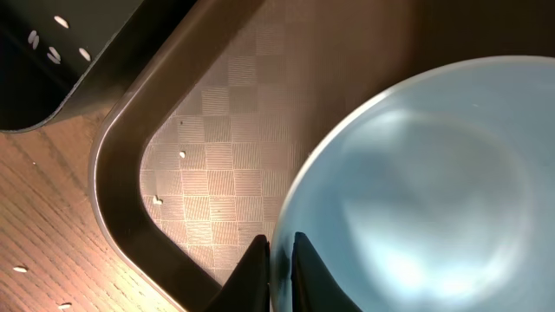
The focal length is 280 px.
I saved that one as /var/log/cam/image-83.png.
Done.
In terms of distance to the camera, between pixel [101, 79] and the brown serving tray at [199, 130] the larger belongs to the brown serving tray at [199, 130].
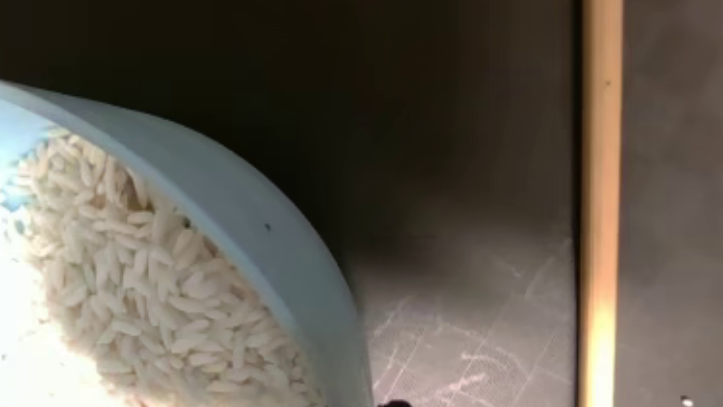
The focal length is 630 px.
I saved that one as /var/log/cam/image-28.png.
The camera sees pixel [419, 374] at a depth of 137 millimeters.
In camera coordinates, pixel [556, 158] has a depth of 126 millimeters.
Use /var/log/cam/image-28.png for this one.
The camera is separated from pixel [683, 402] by 134 millimeters.
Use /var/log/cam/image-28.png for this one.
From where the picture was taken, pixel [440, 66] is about 123 millimeters away.
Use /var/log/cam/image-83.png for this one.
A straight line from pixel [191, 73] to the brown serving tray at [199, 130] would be 25 millimeters long.
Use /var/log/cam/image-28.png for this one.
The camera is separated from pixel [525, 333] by 133 millimeters.
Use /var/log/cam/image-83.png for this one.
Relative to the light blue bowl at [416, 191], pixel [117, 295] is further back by 27 millimeters.
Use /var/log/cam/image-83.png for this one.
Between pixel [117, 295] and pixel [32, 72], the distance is 117 millimeters.
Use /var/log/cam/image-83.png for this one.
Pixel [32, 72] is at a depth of 125 millimeters.
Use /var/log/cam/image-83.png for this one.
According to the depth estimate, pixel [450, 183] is 120 millimeters from the camera.
